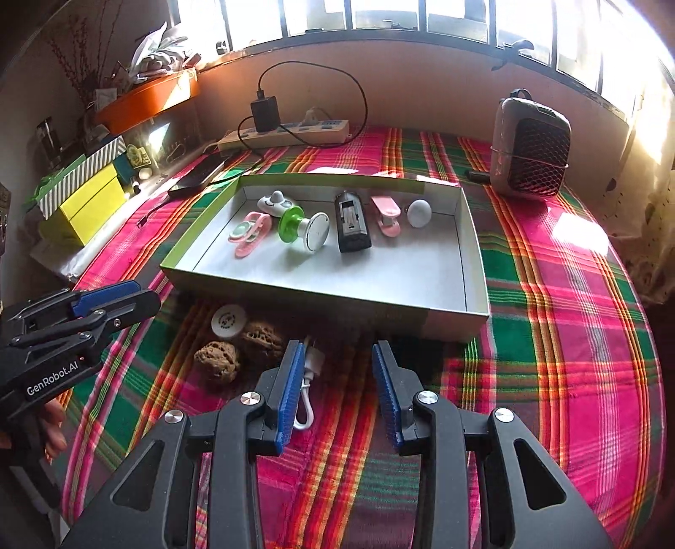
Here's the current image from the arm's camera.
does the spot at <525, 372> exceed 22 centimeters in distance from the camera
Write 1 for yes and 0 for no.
0
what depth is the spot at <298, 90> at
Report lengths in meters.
0.432 meters or so.
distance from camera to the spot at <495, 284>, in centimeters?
The camera is 18.5 centimeters from the spot at <495, 284>.
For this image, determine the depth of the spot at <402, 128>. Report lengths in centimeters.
44.7 centimeters from the camera.
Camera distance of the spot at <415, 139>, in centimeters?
It's about 40.4 centimeters away.
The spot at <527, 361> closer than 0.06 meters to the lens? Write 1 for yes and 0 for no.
0
